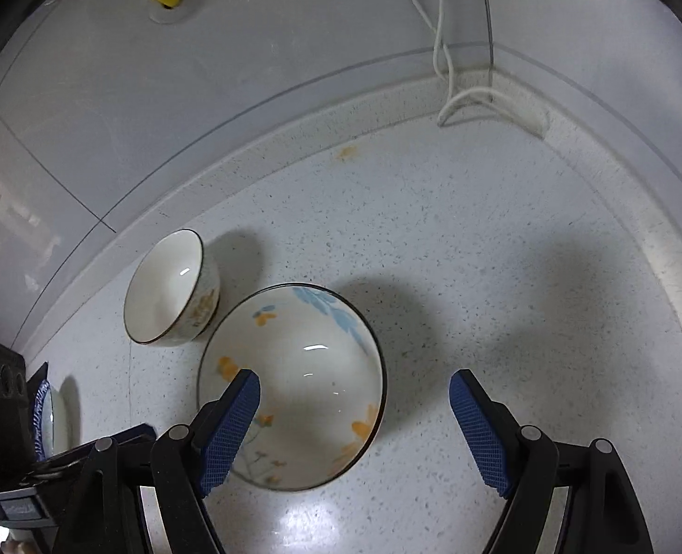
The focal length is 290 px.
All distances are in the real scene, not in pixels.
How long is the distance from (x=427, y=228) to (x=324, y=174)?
157 millimetres

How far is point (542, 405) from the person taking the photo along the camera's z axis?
0.157 m

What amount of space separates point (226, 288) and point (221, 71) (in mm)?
252

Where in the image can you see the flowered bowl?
(293,384)

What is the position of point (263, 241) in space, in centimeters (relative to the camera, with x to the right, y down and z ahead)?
(-8.9, -4.2, 32.0)

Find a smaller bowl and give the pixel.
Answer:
[171, 289]

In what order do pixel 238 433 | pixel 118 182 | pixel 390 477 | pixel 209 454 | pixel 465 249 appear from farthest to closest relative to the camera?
1. pixel 118 182
2. pixel 465 249
3. pixel 390 477
4. pixel 238 433
5. pixel 209 454

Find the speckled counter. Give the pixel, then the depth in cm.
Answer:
(512, 273), 21.5 cm

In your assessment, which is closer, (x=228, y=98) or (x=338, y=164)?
(x=228, y=98)

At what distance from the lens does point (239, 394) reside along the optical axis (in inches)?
3.62

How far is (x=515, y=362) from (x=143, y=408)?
393 millimetres

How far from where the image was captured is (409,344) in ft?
0.705

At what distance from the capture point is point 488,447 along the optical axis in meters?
0.068

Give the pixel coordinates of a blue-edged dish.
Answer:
(45, 412)

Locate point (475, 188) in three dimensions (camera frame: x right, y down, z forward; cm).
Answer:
(14.1, -9.5, 27.0)

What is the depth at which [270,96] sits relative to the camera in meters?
0.286

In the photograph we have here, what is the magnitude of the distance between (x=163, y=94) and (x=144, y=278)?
0.215m

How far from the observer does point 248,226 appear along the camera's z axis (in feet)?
1.125

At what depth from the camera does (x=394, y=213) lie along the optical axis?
0.930 feet

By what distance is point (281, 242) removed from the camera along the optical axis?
12.20 inches

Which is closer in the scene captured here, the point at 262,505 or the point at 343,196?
the point at 262,505
